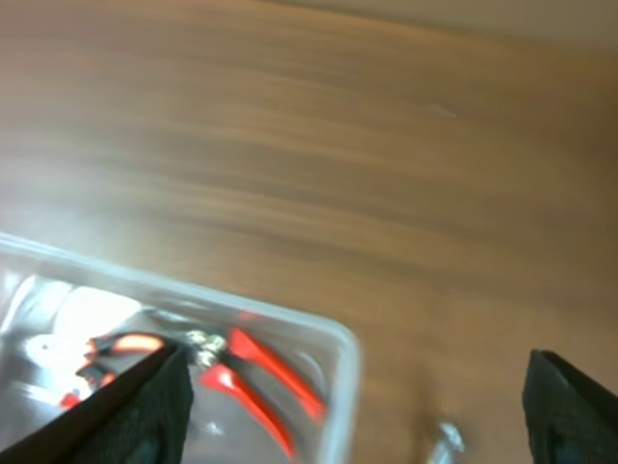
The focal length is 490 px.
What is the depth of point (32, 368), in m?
0.40
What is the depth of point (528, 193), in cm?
47.1
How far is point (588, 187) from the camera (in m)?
0.48
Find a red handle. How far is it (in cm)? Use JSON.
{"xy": [247, 348], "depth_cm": 40.8}
